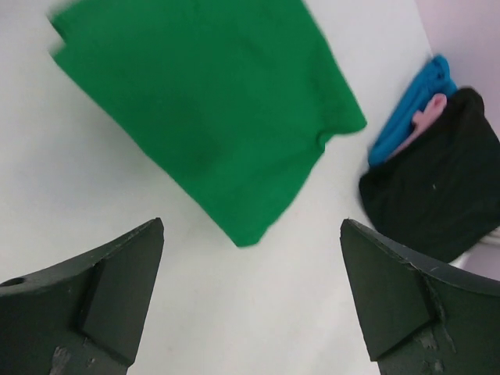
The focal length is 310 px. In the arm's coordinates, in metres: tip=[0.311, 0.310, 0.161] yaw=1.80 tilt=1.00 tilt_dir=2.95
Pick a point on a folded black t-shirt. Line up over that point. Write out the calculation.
Folded black t-shirt: at (430, 196)
Spot straight below the gripper: (159, 203)
Offset right in the image ≈ 0.334 m
Offset up in the image ≈ -0.002 m
Image right, in the arm's axes = (cos(yaw), sin(yaw)) = (cos(1.80), sin(1.80)) = (-0.227, 0.974)
Image up, in the arm's axes = (-sin(yaw), cos(yaw)) = (-0.974, -0.227)
Move = offset right · image right + offset up · image up = 0.334 · (-0.227, 0.974) + (-0.002) · (-0.974, -0.227) = (-0.074, 0.326) m
New position = tip + move = (0.311, 0.310) + (-0.074, 0.326) = (0.237, 0.636) m
Length of the move = √((-0.074)² + 0.326²) = 0.334 m
Lined up before moving (within 0.02 m)? 0.334 ≥ 0.02, so no
